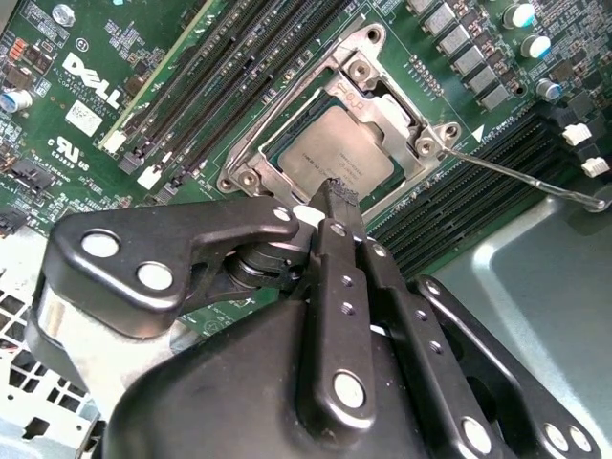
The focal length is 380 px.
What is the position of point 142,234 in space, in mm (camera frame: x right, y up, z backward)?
(-34, -2, -79)

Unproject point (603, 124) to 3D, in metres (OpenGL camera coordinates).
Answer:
(0.133, 0.045, -0.167)

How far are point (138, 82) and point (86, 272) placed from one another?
12.4 cm

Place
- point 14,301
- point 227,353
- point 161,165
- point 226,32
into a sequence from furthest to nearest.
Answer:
point 14,301, point 161,165, point 226,32, point 227,353

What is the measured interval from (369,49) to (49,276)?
0.139 metres

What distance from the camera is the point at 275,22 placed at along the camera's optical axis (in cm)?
14.8

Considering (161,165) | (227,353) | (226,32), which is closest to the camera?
(227,353)

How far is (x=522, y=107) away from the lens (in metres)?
0.168

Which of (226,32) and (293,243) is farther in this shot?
(226,32)

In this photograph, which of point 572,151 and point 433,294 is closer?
point 433,294

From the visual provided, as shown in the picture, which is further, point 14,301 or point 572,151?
point 14,301

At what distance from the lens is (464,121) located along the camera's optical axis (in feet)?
0.562

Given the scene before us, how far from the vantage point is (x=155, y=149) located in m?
0.171

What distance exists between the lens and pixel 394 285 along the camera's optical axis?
0.353 feet

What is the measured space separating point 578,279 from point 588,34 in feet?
0.331

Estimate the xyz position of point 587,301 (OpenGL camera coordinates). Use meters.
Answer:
(0.115, -0.031, -0.152)

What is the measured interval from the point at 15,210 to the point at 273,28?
0.160 meters

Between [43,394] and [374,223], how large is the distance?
0.195 meters

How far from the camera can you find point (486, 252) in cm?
20.3

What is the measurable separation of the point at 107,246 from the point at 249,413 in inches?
1.58

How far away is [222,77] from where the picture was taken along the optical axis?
158 millimetres

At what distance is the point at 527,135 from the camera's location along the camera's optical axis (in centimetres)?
17.3

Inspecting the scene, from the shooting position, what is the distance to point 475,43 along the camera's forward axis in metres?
0.152
